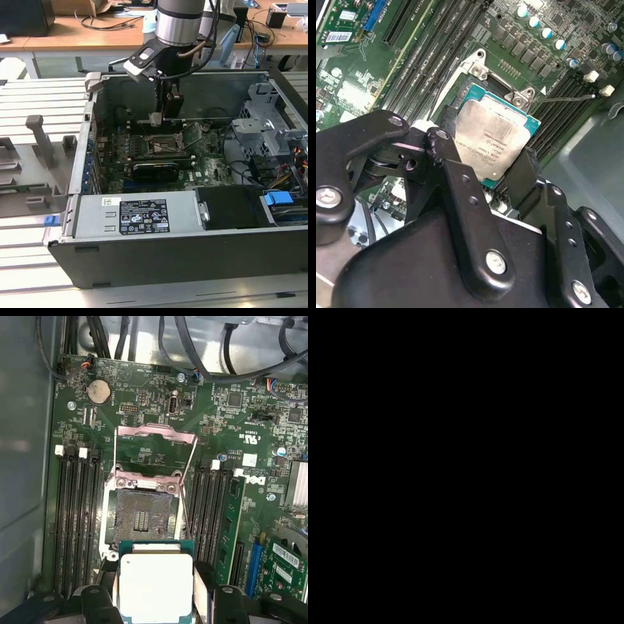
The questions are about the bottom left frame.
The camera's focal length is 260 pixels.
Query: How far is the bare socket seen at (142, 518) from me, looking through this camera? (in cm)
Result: 24.0 cm
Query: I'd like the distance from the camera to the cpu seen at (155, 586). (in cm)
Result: 14.7 cm
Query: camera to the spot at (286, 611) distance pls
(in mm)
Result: 100 mm
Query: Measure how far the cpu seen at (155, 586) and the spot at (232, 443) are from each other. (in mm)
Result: 151 mm
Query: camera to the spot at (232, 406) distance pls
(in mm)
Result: 238 mm
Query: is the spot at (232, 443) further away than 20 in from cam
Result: no
